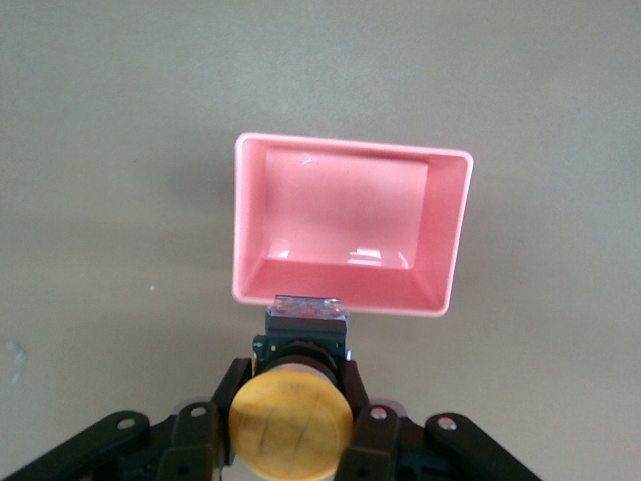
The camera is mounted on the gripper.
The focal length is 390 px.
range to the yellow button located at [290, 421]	11 cm
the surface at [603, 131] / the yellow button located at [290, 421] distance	32 cm
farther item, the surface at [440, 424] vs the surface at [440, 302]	the surface at [440, 302]
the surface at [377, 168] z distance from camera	30 cm
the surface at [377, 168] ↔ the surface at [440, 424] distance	22 cm
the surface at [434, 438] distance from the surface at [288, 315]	8 cm
